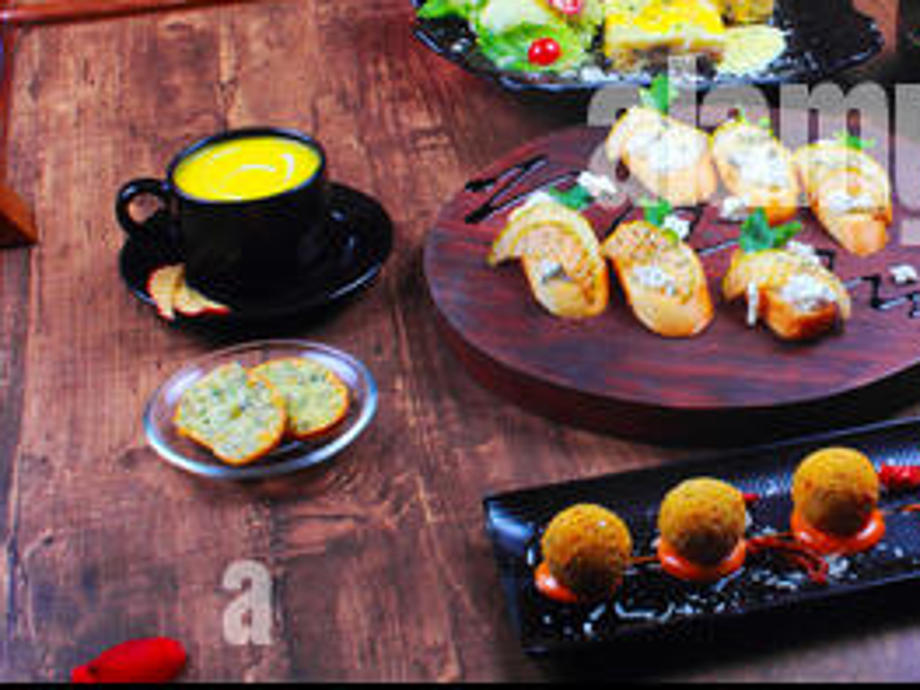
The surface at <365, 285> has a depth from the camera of 1.29 meters.
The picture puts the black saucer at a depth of 1.27 meters.
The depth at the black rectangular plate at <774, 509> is 1.15 meters.
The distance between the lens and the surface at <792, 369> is 1.20 meters.
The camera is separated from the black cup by 1.24 meters.
